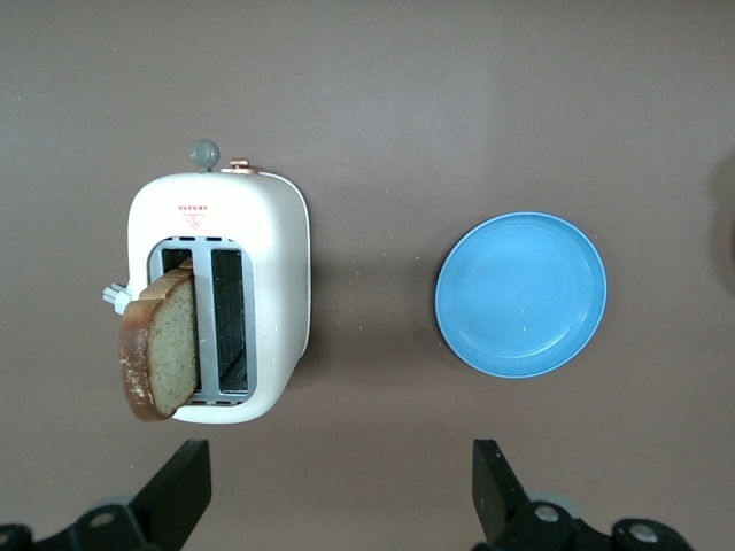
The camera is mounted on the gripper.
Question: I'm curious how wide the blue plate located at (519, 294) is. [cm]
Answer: 19.8

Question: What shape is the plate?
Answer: Round

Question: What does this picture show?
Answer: A white toaster with a slice of bread in one slot sits beside a blue plate on a plain grey-brown surface, with two dark gripper fingers at the bottom edge.

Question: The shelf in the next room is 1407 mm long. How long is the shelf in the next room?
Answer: 1407 mm

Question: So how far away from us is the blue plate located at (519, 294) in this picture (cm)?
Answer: 53.1

